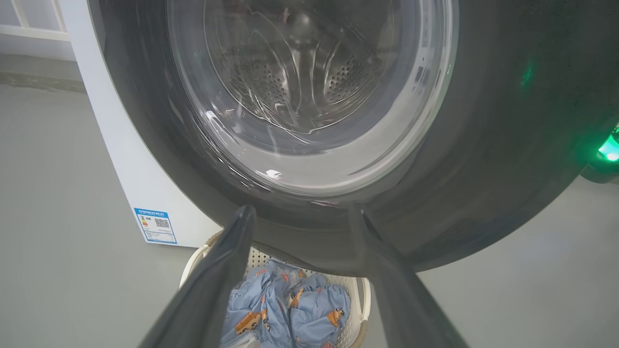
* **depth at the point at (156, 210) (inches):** 18.4
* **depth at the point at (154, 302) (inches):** 17.8
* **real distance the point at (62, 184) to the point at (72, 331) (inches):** 17.0
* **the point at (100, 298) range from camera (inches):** 17.3
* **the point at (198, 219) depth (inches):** 19.0
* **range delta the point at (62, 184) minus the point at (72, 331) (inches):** 9.5
